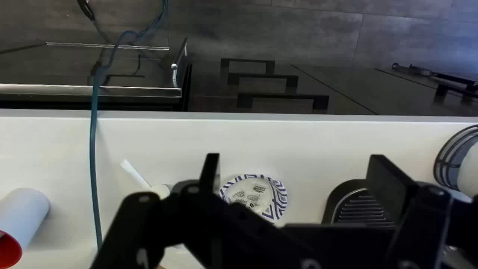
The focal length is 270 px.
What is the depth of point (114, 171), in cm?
51.7
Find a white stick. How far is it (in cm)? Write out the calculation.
Location: (127, 165)
Opposite edges: (122, 161), (149, 188)
Size in the image = √((149 − 122)² + (188 − 161)²) = 38 px
Physical size ≈ 7.4 cm
Depth = focal length × physical size / size in the image = 270 × 7.4 / 38 = 52.6 cm
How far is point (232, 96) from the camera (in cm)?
73.5
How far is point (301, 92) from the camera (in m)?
0.692
